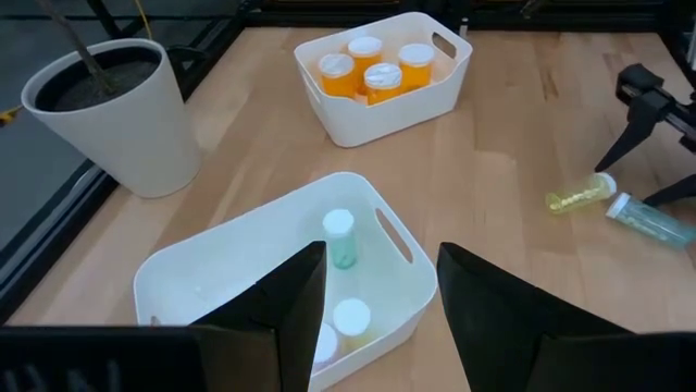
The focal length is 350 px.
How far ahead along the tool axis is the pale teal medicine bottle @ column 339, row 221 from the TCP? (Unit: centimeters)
17.8 centimeters
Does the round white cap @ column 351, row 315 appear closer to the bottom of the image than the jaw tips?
yep
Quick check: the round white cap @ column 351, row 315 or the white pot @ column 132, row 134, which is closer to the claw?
the round white cap
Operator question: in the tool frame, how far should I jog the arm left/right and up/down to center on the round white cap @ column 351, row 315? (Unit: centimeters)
left 1.0 centimeters and down 10.4 centimeters
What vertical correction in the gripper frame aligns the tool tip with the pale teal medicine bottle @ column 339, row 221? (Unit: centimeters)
down 6.4 centimeters
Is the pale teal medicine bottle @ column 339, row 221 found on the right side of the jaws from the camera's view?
nope
